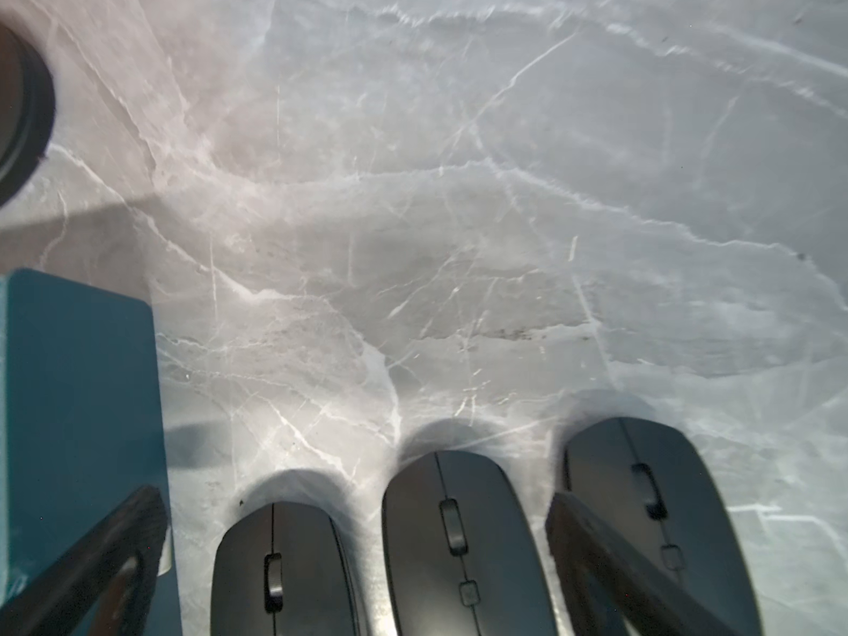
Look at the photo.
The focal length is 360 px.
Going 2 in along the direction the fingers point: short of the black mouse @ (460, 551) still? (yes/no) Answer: no
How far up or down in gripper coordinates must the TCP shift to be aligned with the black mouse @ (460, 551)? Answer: 4.7 cm down
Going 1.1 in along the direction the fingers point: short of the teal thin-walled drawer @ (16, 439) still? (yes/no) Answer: no
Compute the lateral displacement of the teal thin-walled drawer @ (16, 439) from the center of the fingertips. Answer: 10.8 cm left
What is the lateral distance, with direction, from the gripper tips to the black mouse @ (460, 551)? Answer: 3.2 cm right
